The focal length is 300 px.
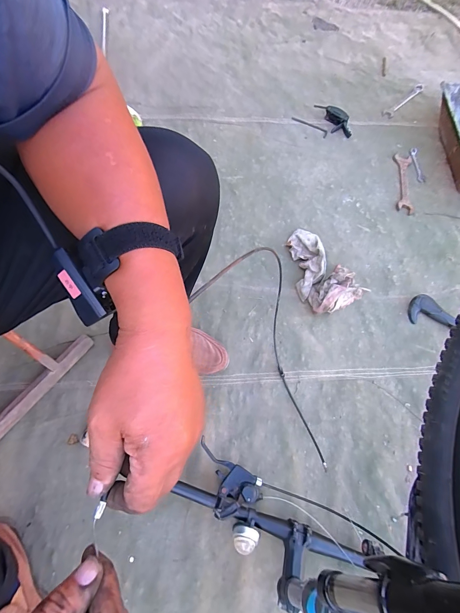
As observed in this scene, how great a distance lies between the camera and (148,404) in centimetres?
19.9

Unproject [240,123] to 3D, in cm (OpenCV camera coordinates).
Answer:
(3.6, -62.8, 103.0)

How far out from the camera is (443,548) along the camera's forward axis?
0.248 m

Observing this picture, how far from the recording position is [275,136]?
1007 mm

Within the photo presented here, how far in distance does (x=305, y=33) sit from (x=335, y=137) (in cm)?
58.2

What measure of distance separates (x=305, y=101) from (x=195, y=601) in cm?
138.6

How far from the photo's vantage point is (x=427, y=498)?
276 millimetres

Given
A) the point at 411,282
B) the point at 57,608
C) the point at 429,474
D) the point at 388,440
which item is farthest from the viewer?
the point at 411,282

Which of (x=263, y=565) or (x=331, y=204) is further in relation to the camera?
(x=331, y=204)

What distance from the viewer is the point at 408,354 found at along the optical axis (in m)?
0.708

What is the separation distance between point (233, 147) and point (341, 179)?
0.352m

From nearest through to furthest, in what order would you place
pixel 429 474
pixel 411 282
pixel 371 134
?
pixel 429 474 → pixel 411 282 → pixel 371 134

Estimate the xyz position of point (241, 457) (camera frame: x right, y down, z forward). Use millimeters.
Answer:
(23, 308, 612)

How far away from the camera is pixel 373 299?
0.763 m

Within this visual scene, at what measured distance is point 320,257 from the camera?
775 mm

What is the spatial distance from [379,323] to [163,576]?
0.684 metres

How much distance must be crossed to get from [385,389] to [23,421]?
2.549ft

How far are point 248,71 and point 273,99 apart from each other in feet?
0.670

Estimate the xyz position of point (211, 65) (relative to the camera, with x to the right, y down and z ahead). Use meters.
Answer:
(-0.072, -0.944, 1.177)

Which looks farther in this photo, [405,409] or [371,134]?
[371,134]

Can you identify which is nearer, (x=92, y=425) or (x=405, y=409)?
(x=92, y=425)

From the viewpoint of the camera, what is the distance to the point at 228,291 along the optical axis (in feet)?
2.504

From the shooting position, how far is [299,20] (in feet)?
4.202
